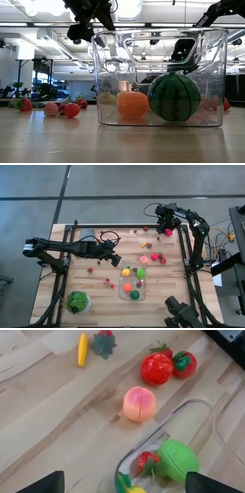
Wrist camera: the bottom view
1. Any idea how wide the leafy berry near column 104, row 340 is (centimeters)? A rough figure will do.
About 4 cm
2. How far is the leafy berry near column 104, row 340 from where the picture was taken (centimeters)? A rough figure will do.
About 36 cm
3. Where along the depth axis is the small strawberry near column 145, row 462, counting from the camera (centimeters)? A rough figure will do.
About 31 cm
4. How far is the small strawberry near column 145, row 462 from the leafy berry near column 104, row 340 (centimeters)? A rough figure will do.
About 21 cm
